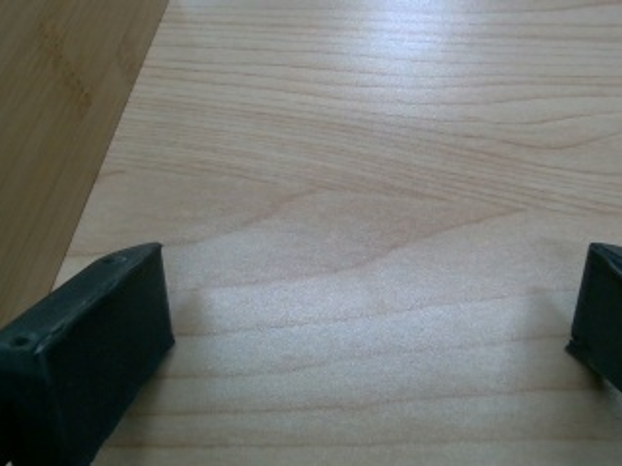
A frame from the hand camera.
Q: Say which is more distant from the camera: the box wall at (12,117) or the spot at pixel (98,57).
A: The spot at pixel (98,57) is more distant.
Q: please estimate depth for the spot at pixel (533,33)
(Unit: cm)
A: Close to 14.0 centimeters.
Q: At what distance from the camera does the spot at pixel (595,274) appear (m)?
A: Close to 0.075 meters.
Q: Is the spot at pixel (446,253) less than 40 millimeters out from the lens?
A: no
